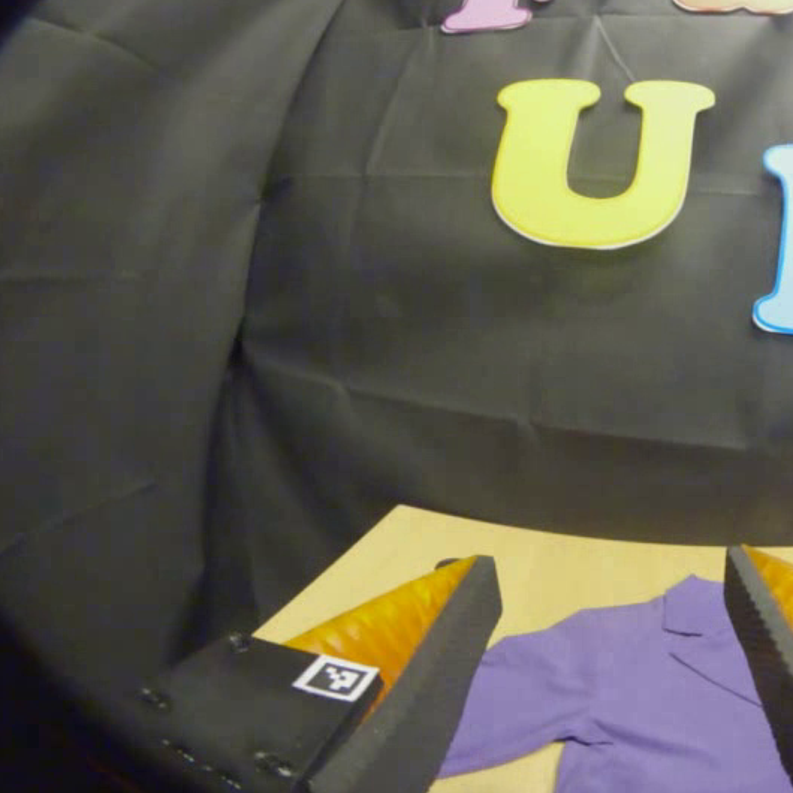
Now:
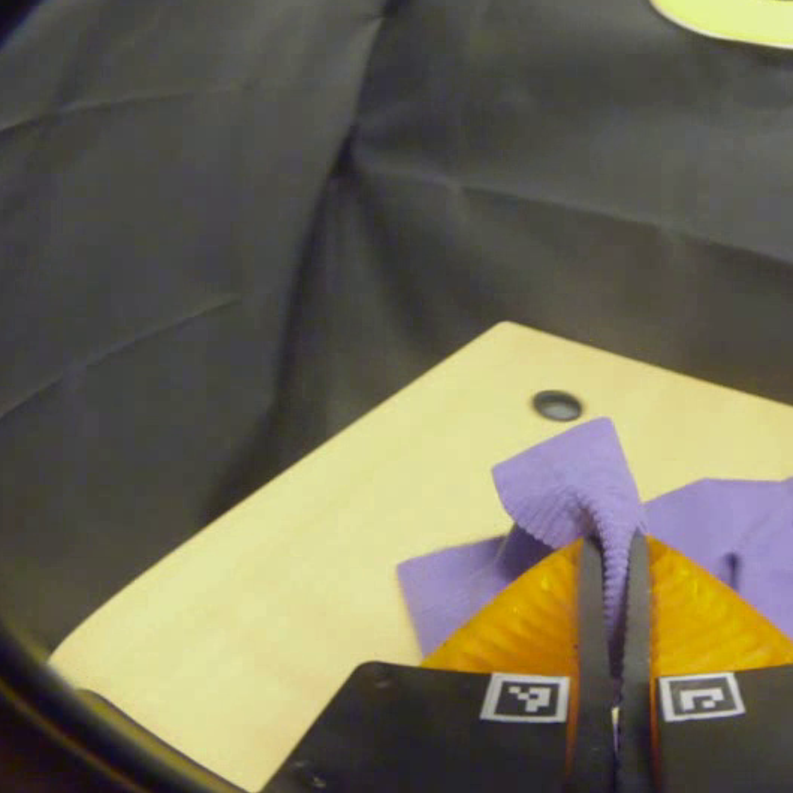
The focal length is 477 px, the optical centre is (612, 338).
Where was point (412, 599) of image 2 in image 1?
hidden
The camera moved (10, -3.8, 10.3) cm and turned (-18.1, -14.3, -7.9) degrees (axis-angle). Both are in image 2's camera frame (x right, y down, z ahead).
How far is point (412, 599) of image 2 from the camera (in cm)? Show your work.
Same point in image 1: hidden, so can't triangulate
Estimated depth ≈ 22.8 cm
